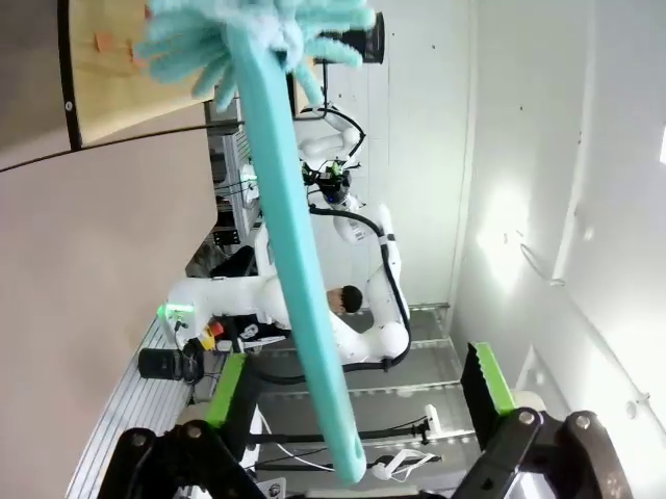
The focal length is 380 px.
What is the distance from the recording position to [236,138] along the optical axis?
6.309 feet

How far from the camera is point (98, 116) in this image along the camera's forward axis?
26.5 cm

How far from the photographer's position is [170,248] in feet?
2.545

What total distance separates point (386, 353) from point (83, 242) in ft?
2.619

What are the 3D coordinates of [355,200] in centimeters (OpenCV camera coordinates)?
(6.8, -17.6, 119.4)

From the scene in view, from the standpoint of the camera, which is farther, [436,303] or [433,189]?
[436,303]

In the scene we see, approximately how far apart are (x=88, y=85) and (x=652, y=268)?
2.002 metres

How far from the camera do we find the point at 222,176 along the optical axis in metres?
2.047

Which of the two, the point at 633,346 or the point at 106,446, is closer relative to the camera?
the point at 106,446

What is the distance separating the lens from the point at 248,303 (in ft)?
3.334

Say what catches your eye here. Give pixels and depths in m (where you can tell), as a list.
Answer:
- duster (282,208)
- shelf (105,73): 0.266 m

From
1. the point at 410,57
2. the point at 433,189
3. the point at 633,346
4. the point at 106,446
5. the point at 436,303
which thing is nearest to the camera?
the point at 106,446

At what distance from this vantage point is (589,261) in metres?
1.847

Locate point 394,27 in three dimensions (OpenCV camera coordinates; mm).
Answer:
(551, -2067, 2965)

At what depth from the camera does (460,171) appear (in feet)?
11.887

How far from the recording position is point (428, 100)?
329.1 cm

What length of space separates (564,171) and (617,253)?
26.23 inches

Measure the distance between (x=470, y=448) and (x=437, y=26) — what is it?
154.68 inches
